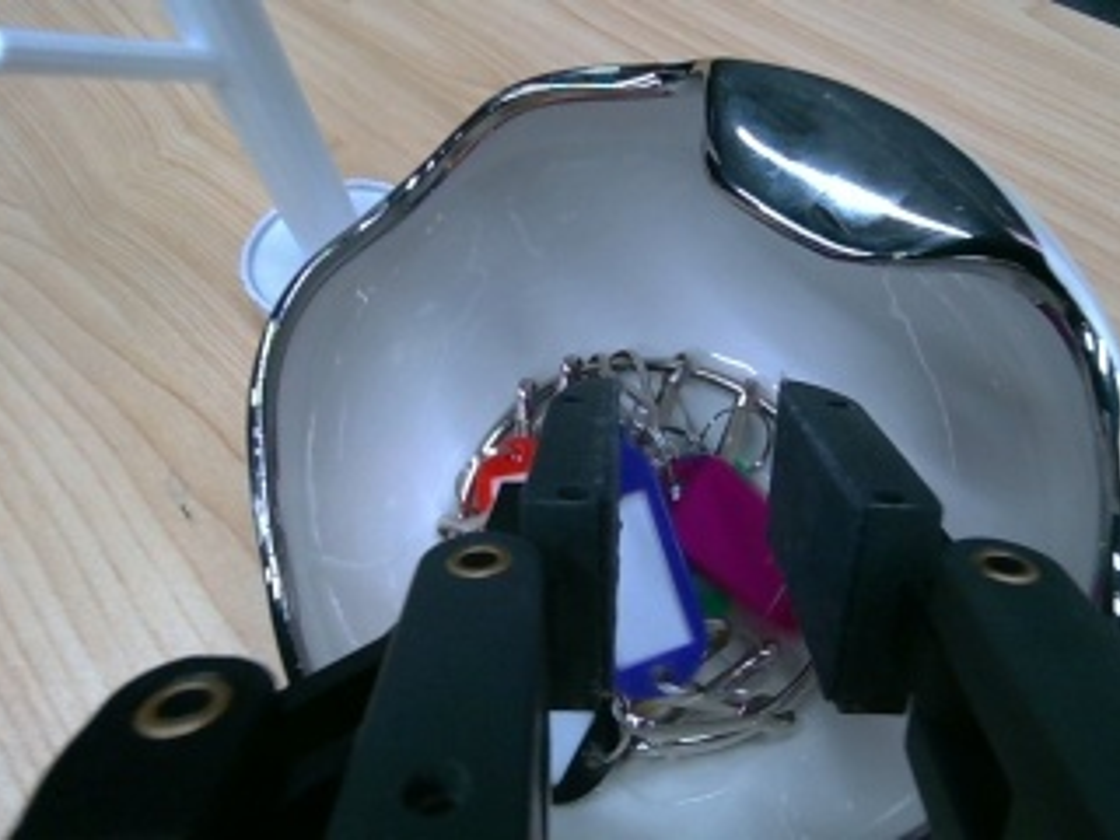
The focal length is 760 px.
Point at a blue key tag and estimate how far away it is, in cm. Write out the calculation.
Position in the image: (659, 621)
Opposite edges: (659, 484), (659, 694)
Apparent size = 694 - 484 = 210 px
Real size: about 4.1 cm
Distance from the camera = focal length * real size / apparent size = 760 * 4.1 / 210 = 14.8 cm
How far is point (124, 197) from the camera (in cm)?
26.8
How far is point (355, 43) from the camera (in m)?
0.307
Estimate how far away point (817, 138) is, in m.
0.095
